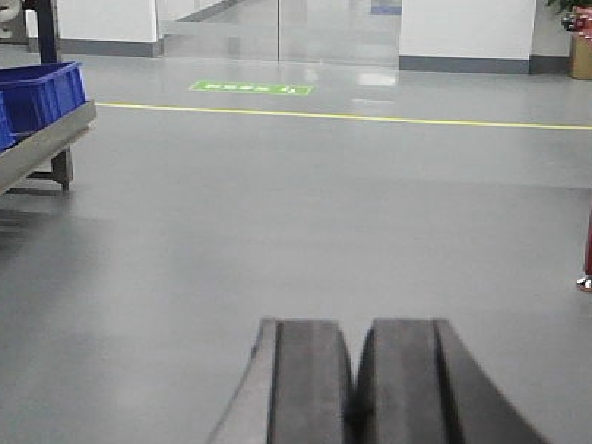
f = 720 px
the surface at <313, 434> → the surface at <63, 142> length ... 2.48 meters.
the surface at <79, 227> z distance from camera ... 2.53 meters.
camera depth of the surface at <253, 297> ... 2.07 meters.
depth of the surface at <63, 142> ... 2.43 meters.
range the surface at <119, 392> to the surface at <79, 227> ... 0.98 meters.
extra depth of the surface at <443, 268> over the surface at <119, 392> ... 0.55 meters.
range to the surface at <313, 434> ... 0.09 meters.
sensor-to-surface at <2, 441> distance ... 1.54 meters.
